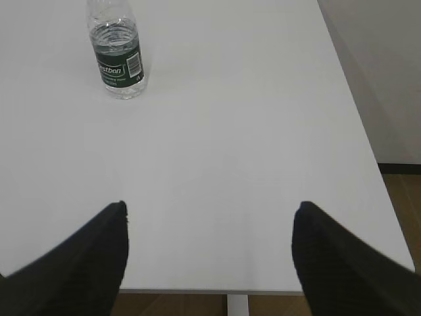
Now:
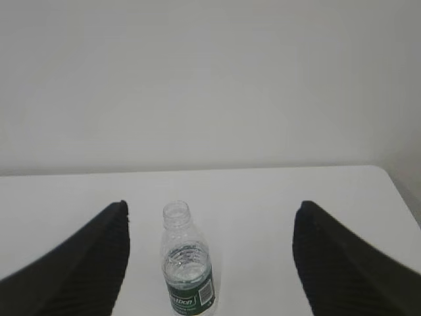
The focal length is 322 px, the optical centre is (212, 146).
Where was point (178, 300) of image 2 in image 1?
[107, 69]
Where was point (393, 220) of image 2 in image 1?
[311, 32]
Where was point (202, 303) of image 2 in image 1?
[130, 75]
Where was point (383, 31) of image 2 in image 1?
out of view
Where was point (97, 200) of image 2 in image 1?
out of view
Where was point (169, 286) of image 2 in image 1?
[97, 53]
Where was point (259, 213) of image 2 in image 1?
[192, 21]
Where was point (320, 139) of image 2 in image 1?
out of view
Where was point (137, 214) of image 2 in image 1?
[64, 14]
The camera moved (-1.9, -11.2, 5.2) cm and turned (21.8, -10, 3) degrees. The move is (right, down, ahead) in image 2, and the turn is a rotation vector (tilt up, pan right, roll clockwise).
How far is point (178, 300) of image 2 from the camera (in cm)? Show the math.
Match in image 1: (107, 69)
Lens distortion: small
With the camera's turn undone = (107, 69) rotated by (-21.8, 10, -3) degrees = (167, 198)
Parallax in y = 198 − 300 = -102 px
Pixels from centre = 198 − 146 = 52 px
Depth = (focal length × move down − pixels from centre × move ahead) ÷ parallax = (322 × (-11.2) − 52 × 5.2) ÷ (-102) = (-3606.4 − 270.4) ÷ (-102) = -3876.8 ÷ (-102) = 38.0 cm
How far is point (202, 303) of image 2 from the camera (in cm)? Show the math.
Match in image 1: (130, 75)
Lens distortion: small
With the camera's turn undone = (130, 75) rotated by (-21.8, 10, -3) degrees = (189, 202)
Parallax in y = 202 − 303 = -101 px
Pixels from centre = 202 − 146 = 56 px
Depth = (focal length × move down − pixels from centre × move ahead) ÷ parallax = (322 × (-11.2) − 56 × 5.2) ÷ (-101) = (-3606.4 − 291.2) ÷ (-101) = -3897.6 ÷ (-101) = 38.6 cm
